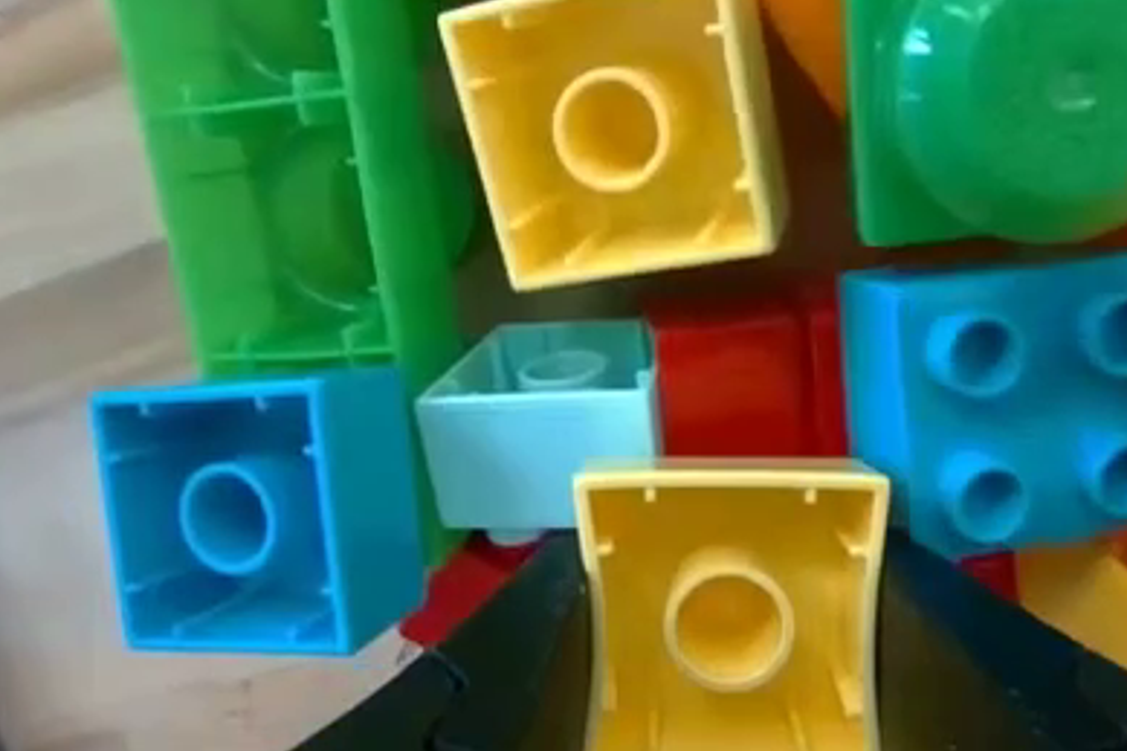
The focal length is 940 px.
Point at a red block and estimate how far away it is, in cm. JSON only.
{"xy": [473, 572], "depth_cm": 13.5}
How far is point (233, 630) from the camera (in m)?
0.117
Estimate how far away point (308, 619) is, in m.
0.116
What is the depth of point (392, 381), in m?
0.121
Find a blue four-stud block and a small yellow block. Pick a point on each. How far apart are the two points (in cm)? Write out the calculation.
Blue four-stud block: at (1009, 363), depth ≈ 9.7 cm
Small yellow block: at (609, 62), depth ≈ 10.5 cm
Offset across the image ≈ 5.4 cm
Depth offset = 10.5 - 9.7 = 0.8 cm
Total distance = sqrt(offset across the image^2 + depth offset^2) = sqrt(5.4^2 + 0.8^2) = 5.5 cm
